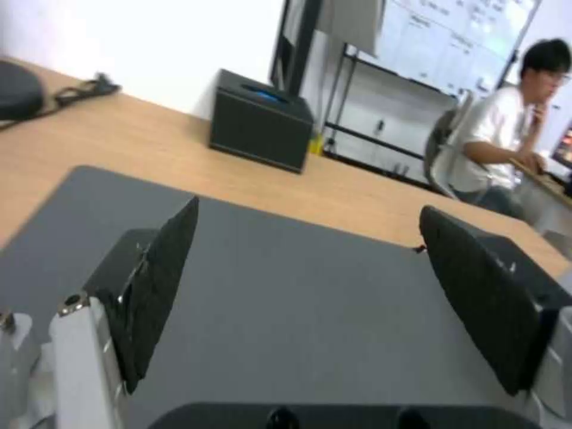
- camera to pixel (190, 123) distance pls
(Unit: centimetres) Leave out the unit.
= 64.3
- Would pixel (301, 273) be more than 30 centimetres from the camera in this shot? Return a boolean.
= true
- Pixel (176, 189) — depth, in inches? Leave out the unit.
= 17.1
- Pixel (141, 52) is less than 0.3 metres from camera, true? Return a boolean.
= false
